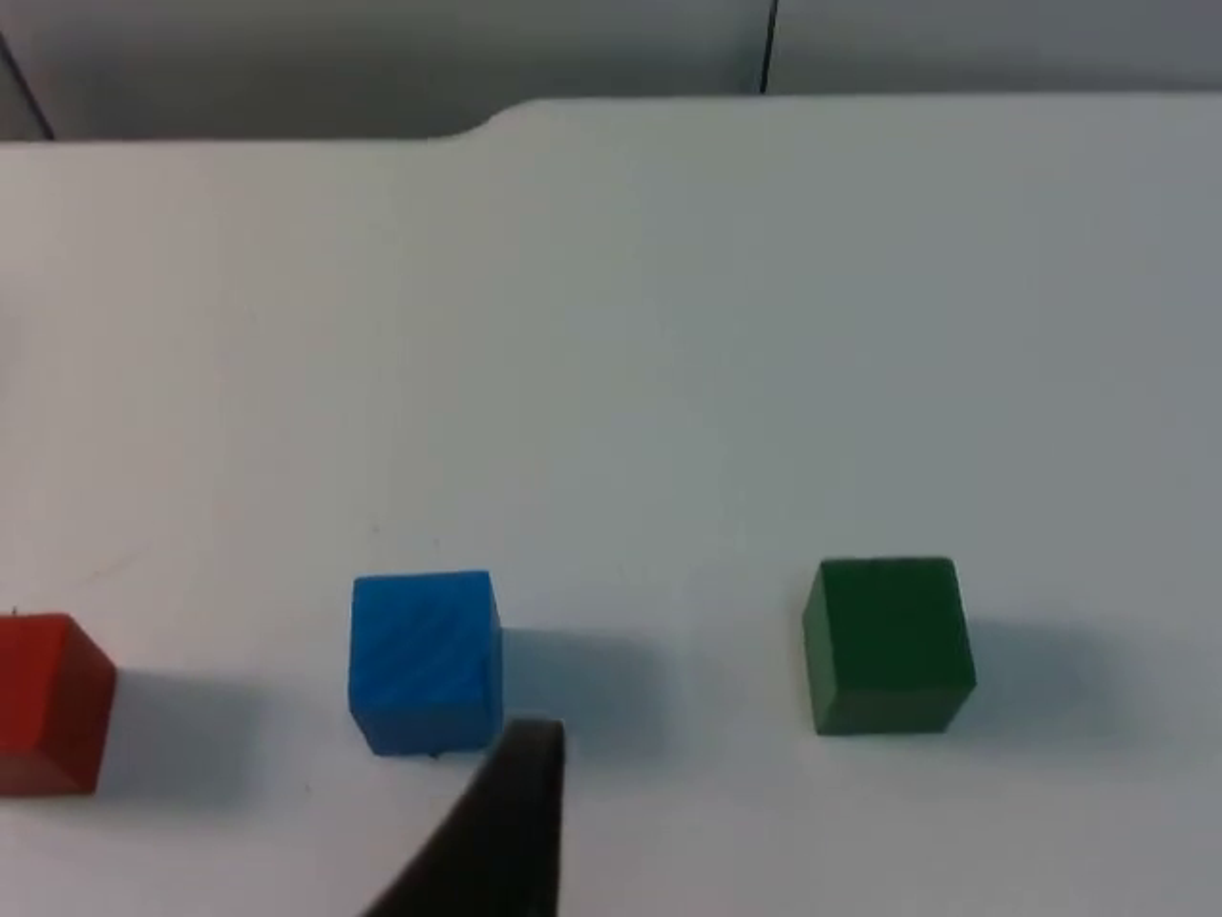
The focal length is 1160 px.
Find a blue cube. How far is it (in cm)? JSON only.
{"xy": [426, 631], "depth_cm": 41.2}
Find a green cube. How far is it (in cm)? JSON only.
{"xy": [884, 629], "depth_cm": 41.3}
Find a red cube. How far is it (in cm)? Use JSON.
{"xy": [58, 679], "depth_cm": 40.7}
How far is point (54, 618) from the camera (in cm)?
41.7
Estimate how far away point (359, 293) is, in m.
0.561
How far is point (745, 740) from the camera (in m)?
0.444
